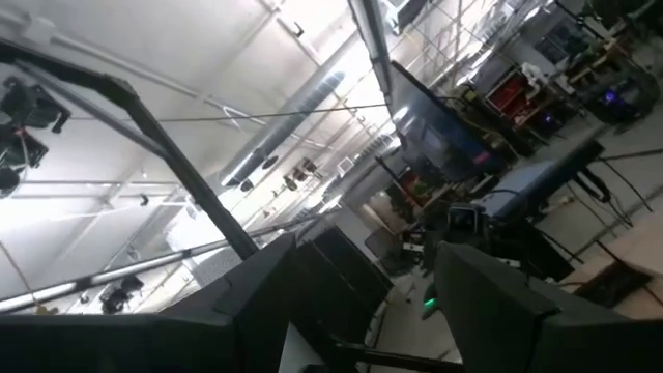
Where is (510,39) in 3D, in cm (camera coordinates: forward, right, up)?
(499.1, 269.4, 222.9)

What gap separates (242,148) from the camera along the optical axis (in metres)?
3.838

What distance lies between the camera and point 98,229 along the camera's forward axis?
138.98 inches

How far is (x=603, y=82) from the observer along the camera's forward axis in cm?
452.6

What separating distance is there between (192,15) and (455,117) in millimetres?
2452

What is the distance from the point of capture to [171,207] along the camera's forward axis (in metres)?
4.137

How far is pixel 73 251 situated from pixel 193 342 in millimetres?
4377

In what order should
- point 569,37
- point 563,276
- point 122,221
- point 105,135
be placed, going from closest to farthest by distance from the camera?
point 563,276, point 105,135, point 122,221, point 569,37

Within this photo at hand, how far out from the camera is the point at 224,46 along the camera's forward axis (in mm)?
2999

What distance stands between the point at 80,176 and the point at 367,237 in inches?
143.84

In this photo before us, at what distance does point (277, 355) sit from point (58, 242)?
13.593ft

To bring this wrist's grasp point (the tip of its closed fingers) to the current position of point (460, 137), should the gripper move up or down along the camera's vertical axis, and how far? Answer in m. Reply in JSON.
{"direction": "up", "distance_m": 0.172}

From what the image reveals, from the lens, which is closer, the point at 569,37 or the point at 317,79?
the point at 317,79

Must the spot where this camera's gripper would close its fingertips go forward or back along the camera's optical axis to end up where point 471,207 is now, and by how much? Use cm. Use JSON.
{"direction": "forward", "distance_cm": 42.6}

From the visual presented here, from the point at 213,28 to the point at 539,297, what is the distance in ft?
10.549

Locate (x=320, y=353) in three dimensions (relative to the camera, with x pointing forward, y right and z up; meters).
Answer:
(0.695, -0.022, -0.346)

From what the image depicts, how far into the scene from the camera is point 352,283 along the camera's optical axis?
5002 mm

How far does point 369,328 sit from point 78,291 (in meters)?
3.486

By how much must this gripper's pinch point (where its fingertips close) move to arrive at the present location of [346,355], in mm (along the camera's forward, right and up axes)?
(582, 21, -329)

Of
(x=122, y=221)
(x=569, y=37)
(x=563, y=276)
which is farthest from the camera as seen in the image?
(x=569, y=37)

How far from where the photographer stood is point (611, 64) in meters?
4.412

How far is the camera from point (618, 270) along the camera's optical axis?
606 mm

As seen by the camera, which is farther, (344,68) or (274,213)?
(274,213)

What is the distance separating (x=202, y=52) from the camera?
288.6cm

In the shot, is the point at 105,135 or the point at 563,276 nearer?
the point at 563,276

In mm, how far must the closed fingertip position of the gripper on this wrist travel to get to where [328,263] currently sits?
5059

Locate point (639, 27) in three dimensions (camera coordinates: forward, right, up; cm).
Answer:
(399.4, 370.9, 193.0)
